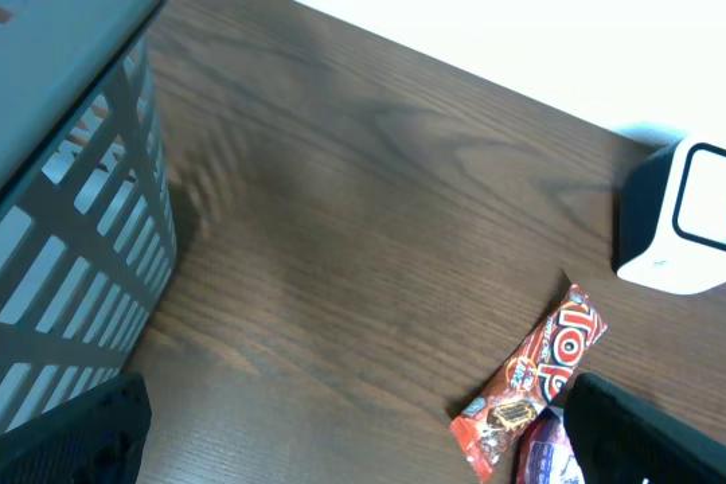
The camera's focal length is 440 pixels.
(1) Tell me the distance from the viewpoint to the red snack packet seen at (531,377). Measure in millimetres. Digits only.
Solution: 345
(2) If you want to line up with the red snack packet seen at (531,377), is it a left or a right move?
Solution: right
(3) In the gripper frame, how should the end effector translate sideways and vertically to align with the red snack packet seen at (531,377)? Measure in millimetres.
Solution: 139 right, 176 down
